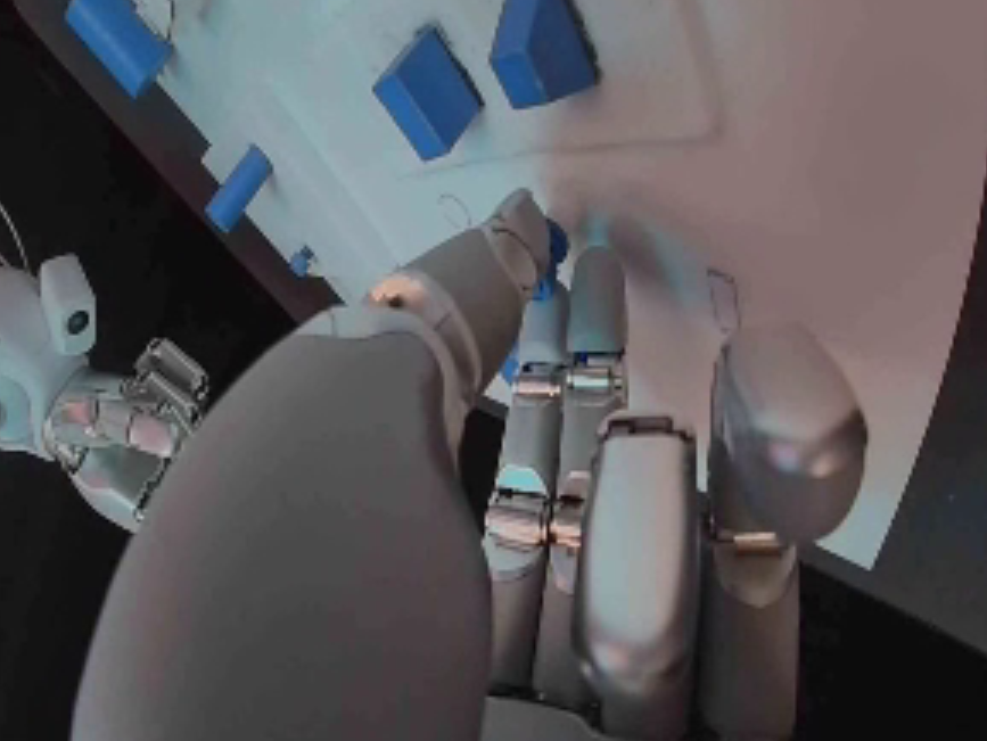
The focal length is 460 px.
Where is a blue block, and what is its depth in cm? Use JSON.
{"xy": [428, 97], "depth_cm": 10.0}
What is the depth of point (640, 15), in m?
0.068
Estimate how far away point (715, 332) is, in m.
0.124
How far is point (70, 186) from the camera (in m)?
0.523
